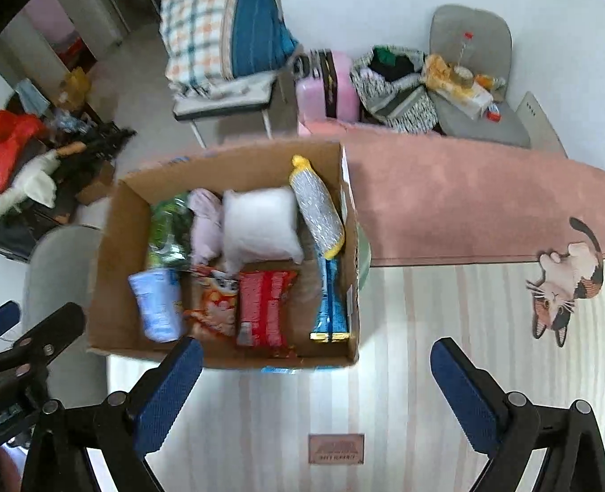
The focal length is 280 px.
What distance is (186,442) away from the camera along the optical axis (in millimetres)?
305

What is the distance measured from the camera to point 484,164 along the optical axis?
15.95 inches

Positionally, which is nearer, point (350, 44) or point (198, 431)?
point (198, 431)

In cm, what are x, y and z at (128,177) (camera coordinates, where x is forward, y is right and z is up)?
(35.0, -26.5, 10.6)

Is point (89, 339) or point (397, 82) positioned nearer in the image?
point (89, 339)

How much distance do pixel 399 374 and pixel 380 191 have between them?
26.8 cm

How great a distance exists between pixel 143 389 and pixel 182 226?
0.351 metres

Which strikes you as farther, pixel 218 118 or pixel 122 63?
pixel 122 63

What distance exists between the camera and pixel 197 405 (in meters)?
0.325

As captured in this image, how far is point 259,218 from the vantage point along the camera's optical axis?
0.341m

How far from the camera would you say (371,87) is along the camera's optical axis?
864 mm

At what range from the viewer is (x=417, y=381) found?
30.7cm

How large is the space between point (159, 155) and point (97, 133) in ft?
1.650

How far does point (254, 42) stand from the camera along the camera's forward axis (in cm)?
79.5

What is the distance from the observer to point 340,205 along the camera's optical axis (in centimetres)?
38.4

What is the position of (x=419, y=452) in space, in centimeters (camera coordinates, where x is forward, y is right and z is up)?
(26.9, 15.6, -27.8)

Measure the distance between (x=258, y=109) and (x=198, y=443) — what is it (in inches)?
41.04

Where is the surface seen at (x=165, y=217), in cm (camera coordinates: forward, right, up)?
(37.3, -20.4, 4.4)

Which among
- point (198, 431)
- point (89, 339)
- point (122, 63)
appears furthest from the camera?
point (122, 63)

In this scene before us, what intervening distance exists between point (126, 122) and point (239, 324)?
217.0 centimetres

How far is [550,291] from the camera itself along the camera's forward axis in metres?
0.314

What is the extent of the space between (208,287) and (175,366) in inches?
9.93

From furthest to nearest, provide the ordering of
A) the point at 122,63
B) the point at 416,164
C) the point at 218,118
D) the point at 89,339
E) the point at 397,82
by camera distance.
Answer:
1. the point at 122,63
2. the point at 218,118
3. the point at 397,82
4. the point at 416,164
5. the point at 89,339
